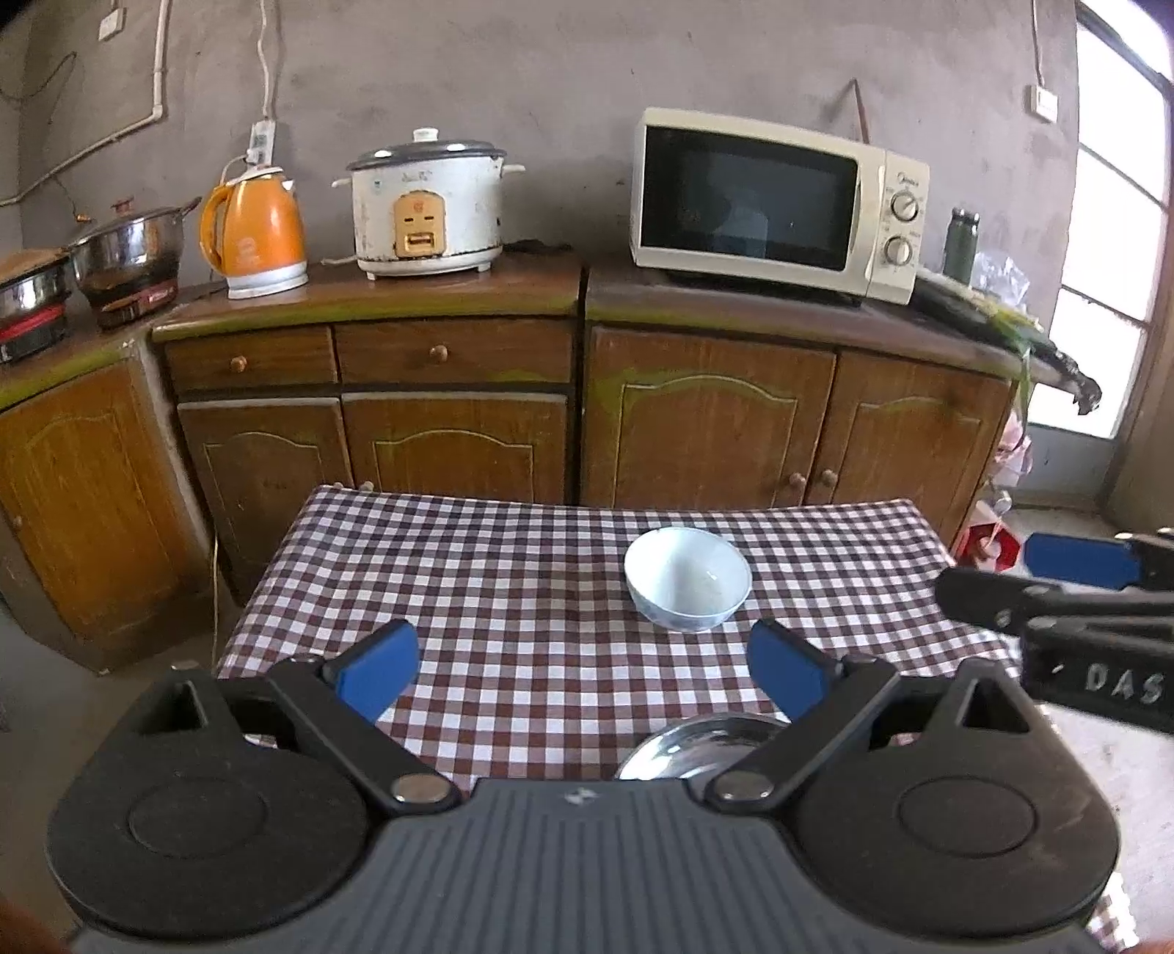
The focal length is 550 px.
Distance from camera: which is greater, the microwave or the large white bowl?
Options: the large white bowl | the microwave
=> the microwave
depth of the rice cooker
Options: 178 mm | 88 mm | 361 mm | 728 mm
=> 728 mm
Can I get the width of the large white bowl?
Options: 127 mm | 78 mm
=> 127 mm
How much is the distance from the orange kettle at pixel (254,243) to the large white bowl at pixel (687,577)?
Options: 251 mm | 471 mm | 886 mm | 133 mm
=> 886 mm
